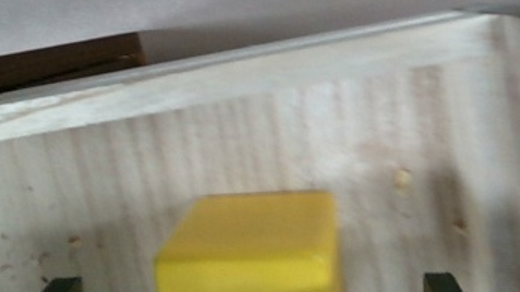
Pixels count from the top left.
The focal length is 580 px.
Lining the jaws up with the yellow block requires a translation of 0.002 metres left and 0.007 metres up.
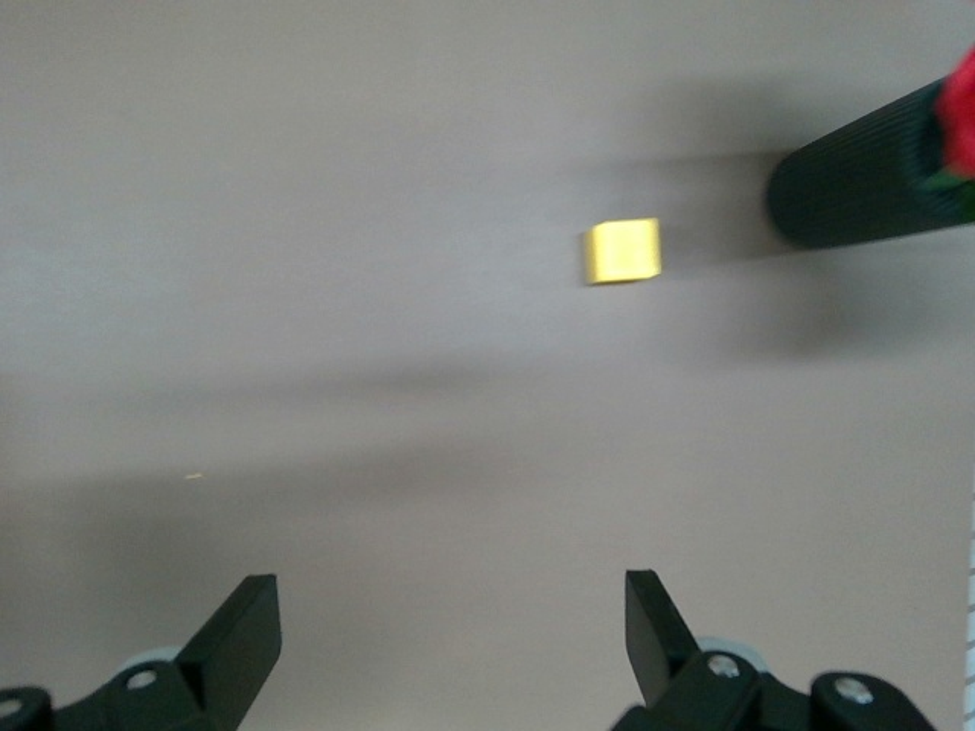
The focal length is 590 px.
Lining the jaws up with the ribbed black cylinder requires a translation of 0.282 metres right and 0.161 metres up.
